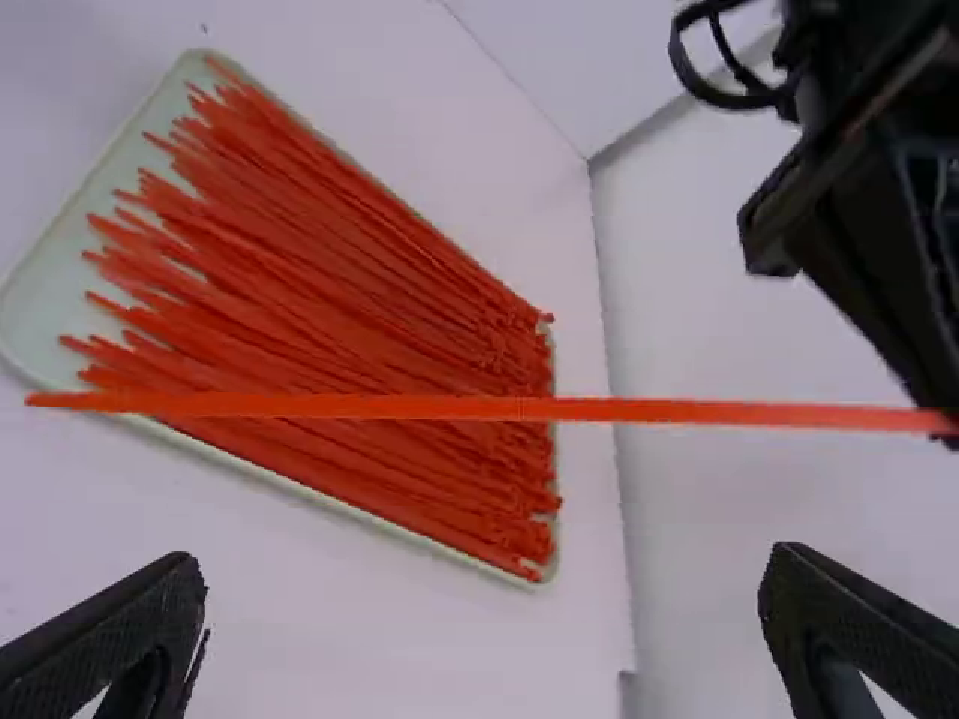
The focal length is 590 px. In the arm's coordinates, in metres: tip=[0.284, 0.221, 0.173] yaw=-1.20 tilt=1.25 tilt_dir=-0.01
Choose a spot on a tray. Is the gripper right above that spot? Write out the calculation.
Tray: pixel (45, 322)
Spot straight below the gripper: (57, 695)
Offset right in the picture ≈ -0.058 m
Offset up in the picture ≈ 0.137 m
Picture right, in the arm's axes = (cos(yaw), sin(yaw)) = (cos(-1.20), sin(-1.20)) = (0.362, -0.932)
Picture up, in the arm's axes = (-sin(yaw), cos(yaw)) = (0.932, 0.362)
Move = offset right · picture right + offset up · picture up = -0.058 · (0.362, -0.932) + 0.137 · (0.932, 0.362) = (0.107, 0.104) m
New position = tip + move = (0.284, 0.221) + (0.107, 0.104) = (0.391, 0.325) m
Length of the move = √(0.107² + 0.104²) = 0.149 m
Lined up (within 0.02 m)? 0.149 ≥ 0.02, so no
